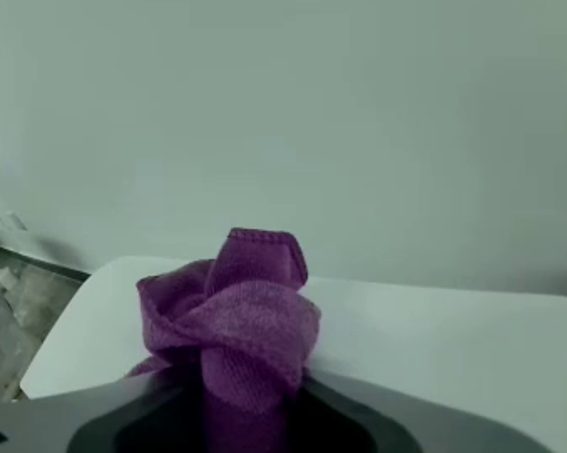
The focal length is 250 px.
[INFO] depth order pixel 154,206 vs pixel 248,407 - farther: pixel 154,206
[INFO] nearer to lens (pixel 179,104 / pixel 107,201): pixel 179,104
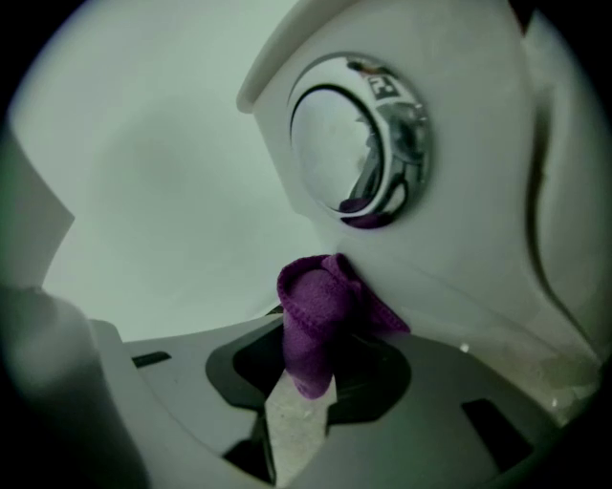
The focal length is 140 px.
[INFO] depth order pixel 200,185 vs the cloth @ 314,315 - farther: pixel 200,185
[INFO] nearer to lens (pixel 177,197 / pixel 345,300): pixel 345,300
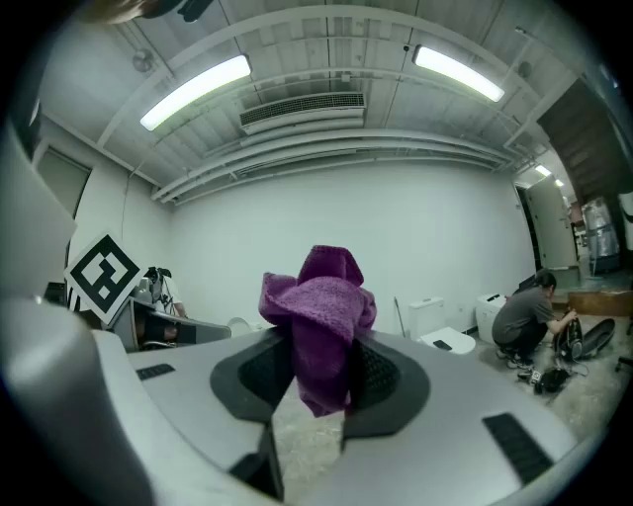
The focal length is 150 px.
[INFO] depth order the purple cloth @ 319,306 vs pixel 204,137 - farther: pixel 204,137
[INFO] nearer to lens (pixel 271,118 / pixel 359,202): pixel 271,118
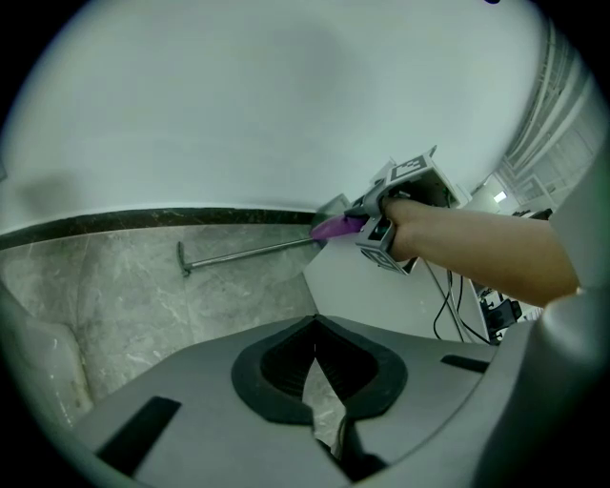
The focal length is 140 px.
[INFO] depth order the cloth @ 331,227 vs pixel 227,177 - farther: pixel 227,177
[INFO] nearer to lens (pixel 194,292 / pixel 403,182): pixel 403,182
